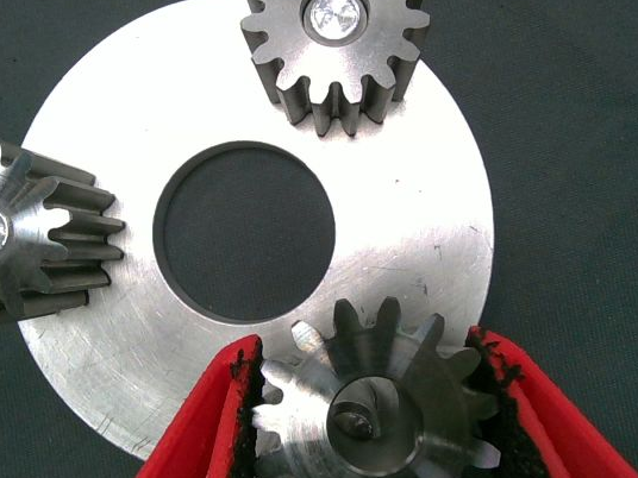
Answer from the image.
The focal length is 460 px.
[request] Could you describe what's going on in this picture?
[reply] A flat, round metal plate with a hole in its middle lies on a dark cloth-like surface, with metal gears around it. Two of the gears stand on the plate near its edge, while a third is at the bottom between two red gripper fingers with dark, worn-looking pads.
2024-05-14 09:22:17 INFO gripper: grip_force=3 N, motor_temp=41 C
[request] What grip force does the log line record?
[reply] The log line records a grip force of 3 N.
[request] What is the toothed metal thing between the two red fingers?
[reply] A metal gear.
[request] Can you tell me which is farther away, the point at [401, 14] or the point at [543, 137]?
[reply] the point at [543, 137]
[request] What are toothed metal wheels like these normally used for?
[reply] They mesh with other gears to pass on turning motion in a machine.
